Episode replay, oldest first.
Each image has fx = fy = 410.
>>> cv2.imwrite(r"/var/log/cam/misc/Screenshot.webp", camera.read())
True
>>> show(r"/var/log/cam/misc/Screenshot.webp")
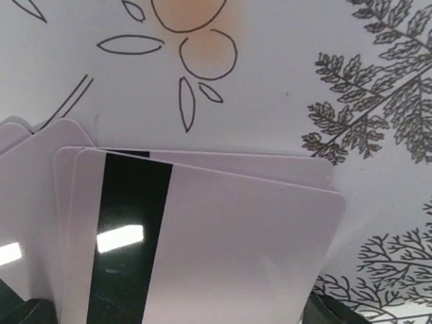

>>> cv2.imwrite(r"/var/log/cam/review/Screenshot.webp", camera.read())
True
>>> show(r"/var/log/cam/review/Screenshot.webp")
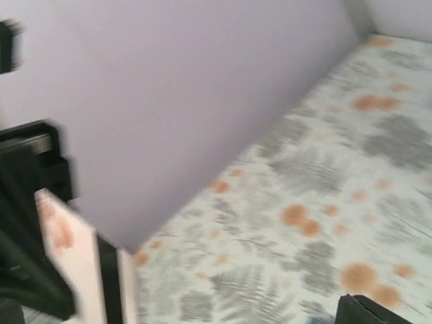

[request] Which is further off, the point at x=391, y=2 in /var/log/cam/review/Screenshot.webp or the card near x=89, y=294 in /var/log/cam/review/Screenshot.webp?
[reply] The point at x=391, y=2 in /var/log/cam/review/Screenshot.webp.
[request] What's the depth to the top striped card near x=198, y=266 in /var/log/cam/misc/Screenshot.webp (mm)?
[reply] Roughly 89 mm.
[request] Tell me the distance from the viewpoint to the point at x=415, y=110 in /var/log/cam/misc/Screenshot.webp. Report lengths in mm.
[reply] Roughly 76 mm.
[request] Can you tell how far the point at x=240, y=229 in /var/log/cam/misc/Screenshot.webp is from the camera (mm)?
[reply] Roughly 85 mm.
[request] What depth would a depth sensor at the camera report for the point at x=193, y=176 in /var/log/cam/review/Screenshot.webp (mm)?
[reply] Roughly 841 mm.
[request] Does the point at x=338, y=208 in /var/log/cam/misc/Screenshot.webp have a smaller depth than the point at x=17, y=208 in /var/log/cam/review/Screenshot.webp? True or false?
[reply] True.
